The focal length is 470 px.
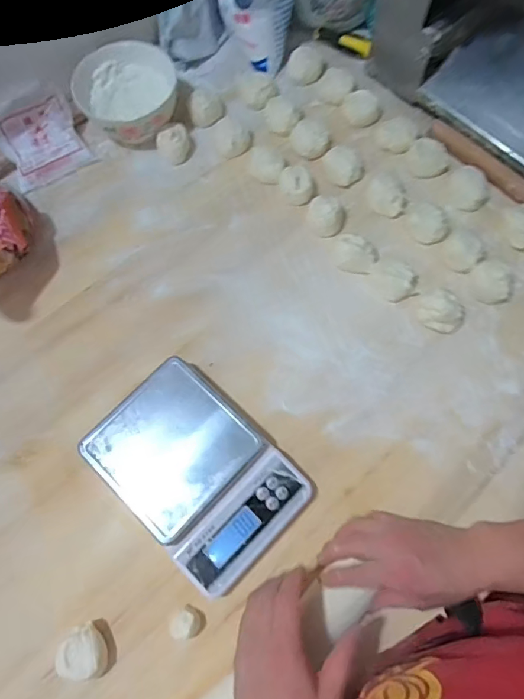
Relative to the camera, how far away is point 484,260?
0.597 metres

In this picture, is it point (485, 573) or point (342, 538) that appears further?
point (342, 538)

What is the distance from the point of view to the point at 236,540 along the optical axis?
47.9 cm

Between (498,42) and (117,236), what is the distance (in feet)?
1.874

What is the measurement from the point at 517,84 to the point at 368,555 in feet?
2.039

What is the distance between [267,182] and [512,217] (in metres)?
0.326

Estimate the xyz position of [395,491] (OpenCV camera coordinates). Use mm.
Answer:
(148, 157, 521)

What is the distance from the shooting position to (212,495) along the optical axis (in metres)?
0.491

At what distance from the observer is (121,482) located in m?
0.493

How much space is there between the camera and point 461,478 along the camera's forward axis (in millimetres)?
520

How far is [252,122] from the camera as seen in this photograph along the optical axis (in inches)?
25.97

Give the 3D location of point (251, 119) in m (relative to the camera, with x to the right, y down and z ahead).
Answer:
(-0.015, -0.323, 0.660)

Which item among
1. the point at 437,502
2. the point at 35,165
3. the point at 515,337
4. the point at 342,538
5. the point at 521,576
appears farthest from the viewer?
the point at 35,165

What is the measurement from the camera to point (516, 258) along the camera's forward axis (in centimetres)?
60.7

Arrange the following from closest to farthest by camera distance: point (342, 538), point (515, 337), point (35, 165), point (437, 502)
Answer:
point (342, 538) → point (437, 502) → point (515, 337) → point (35, 165)

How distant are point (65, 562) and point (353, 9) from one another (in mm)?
824

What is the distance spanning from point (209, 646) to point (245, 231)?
485 mm

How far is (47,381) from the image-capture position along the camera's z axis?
0.557m

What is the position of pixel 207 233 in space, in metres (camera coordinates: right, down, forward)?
(-0.072, -0.156, 0.628)

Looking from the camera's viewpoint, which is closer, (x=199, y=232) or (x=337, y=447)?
(x=337, y=447)

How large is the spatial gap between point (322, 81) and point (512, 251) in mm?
362

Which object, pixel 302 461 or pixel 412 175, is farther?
pixel 412 175

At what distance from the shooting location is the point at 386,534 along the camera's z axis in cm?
44.7
